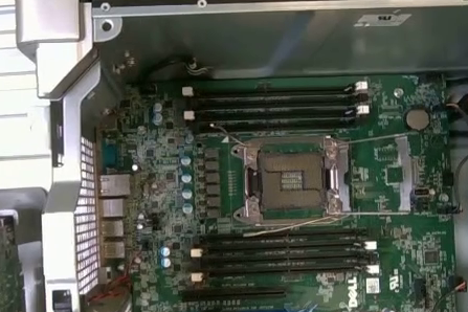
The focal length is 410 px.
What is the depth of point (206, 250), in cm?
35.2
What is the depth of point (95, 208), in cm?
32.2
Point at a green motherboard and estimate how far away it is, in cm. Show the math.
Position in the image: (350, 303)
Opposite edges: (126, 244), (452, 235)
Apparent size = √((452 − 126)² + (244 − 235)²) = 326 px
Real size ≈ 28.5 cm
Distance = focal length × real size ÷ apparent size = 410 × 28.5 ÷ 326 = 35.8 cm
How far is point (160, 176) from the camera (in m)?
0.360
